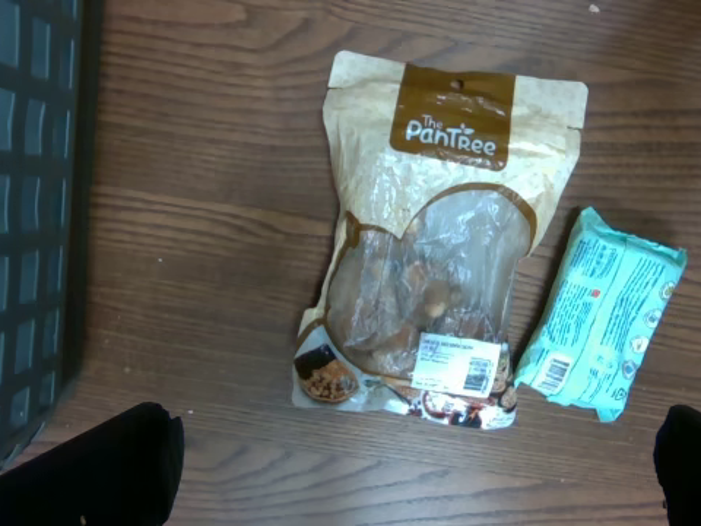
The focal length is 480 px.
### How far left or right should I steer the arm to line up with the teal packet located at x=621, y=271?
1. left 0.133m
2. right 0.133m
2. right 0.133m

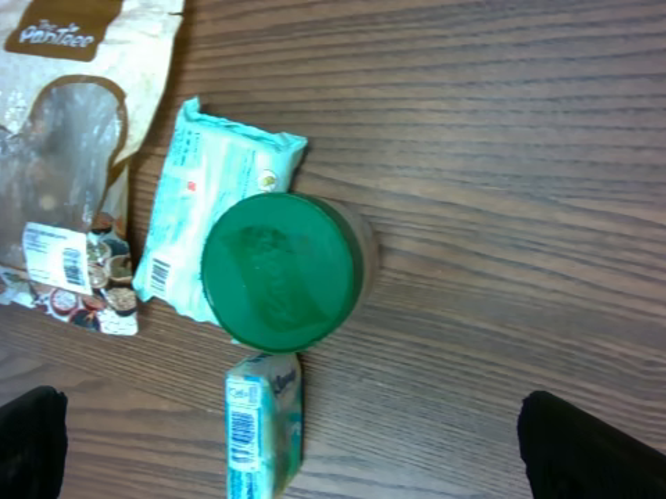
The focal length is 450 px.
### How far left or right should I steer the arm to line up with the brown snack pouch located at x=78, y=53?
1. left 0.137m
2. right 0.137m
1. left 0.137m

